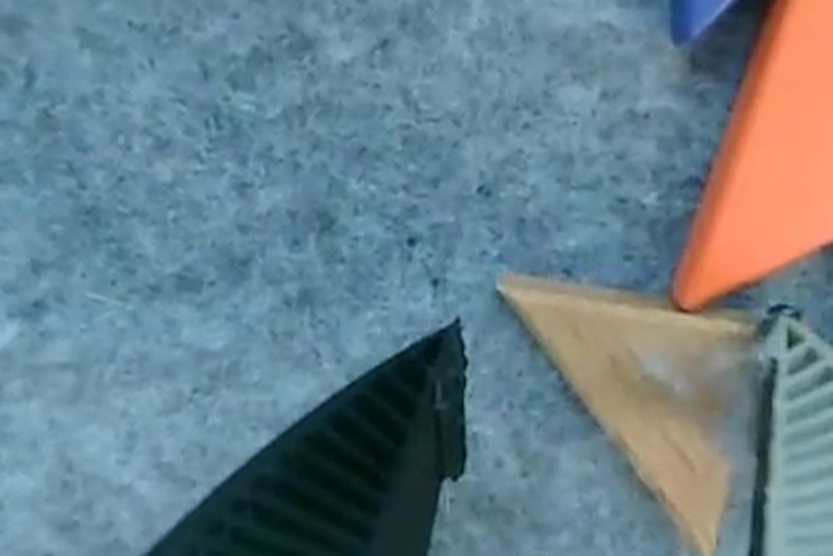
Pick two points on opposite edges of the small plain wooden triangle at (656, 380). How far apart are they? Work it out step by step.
Actual size ~ 2.5 cm
Edge pixels: (601, 422), (747, 313)
Size in the image = sqrt((747 - 601)**2 + (422 - 313)**2) = 182 px
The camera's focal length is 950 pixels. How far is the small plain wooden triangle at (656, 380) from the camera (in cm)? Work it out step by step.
Distance from the camera = focal length * actual size / size in the image = 950 * 2.5 / 182 = 13.0 cm
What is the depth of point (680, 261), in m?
0.123
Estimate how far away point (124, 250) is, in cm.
12.5
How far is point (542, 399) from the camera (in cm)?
12.9
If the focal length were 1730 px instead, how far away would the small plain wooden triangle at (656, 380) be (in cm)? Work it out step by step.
Distance from the camera = focal length * actual size / size in the image = 1730 * 2.5 / 182 = 23.8 cm
